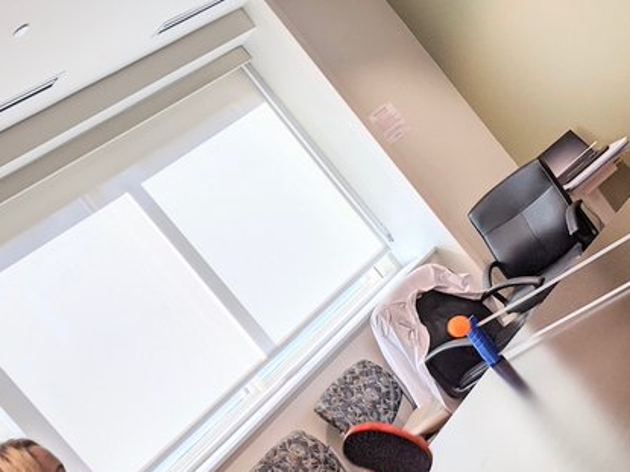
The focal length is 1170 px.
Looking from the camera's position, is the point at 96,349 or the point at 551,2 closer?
the point at 96,349

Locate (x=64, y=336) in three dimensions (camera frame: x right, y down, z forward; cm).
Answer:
(-44, 18, 218)

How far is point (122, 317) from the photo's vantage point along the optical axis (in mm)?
2242

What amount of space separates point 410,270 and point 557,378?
43 centimetres

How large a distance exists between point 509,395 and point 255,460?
0.67m

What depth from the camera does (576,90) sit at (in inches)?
98.0

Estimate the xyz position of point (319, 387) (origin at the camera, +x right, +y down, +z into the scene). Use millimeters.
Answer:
(11, 297, 2300)

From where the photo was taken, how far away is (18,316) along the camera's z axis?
213 cm

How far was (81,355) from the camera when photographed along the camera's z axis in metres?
2.17

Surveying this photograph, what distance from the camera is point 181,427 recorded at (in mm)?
2215

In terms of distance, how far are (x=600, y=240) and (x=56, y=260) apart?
1.30 meters

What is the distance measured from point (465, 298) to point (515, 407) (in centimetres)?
26

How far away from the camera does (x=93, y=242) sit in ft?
7.43

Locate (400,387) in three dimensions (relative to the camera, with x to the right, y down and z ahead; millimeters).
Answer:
(183, 325, 2504)

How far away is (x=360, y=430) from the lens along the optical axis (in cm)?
228

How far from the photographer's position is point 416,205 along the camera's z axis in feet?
7.51

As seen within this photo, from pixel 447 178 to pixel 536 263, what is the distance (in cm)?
46

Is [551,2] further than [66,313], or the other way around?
[551,2]

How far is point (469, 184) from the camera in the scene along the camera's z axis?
225cm

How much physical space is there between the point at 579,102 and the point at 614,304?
460 millimetres
